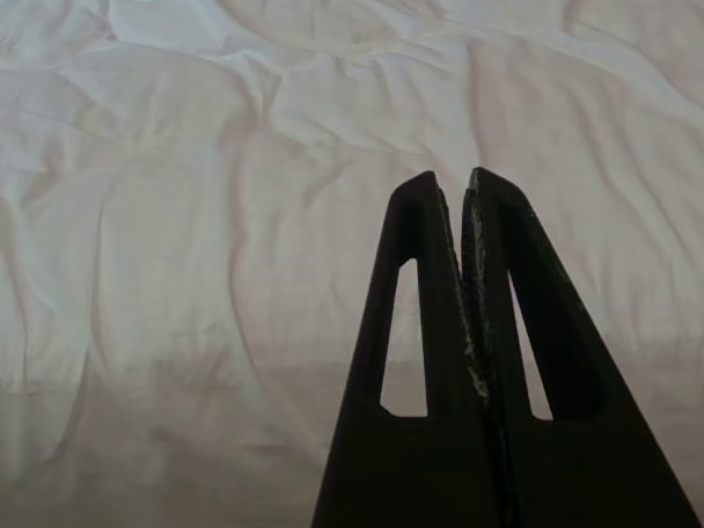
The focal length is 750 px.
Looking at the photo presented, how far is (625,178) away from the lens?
0.496m

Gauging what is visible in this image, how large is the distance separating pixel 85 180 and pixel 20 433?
0.171 m

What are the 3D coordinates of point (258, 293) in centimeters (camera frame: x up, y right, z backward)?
(-1.7, -5.6, -45.8)

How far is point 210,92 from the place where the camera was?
589mm

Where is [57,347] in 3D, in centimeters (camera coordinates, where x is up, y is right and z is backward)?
(-4.9, -17.3, -45.5)

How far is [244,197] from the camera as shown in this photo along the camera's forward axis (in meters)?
0.504

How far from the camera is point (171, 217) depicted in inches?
19.59

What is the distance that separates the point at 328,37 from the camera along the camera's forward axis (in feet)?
2.081

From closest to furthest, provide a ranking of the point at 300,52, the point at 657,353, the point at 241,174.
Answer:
1. the point at 657,353
2. the point at 241,174
3. the point at 300,52

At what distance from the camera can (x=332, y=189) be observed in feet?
1.649

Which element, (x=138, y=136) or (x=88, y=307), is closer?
(x=88, y=307)

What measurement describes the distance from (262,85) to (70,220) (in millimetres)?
184

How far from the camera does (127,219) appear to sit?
49.9cm

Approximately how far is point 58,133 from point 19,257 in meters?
0.121

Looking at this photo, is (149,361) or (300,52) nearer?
(149,361)

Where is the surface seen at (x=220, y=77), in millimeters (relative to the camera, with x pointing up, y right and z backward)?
(152, -106, -604)

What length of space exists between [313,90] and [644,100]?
0.255 metres

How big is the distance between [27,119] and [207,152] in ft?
0.498

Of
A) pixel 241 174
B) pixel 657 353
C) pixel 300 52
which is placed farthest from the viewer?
pixel 300 52

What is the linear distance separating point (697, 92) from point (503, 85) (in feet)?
0.494

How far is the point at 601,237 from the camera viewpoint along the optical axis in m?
0.469

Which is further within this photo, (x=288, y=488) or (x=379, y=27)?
(x=379, y=27)

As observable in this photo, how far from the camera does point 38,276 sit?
18.80 inches
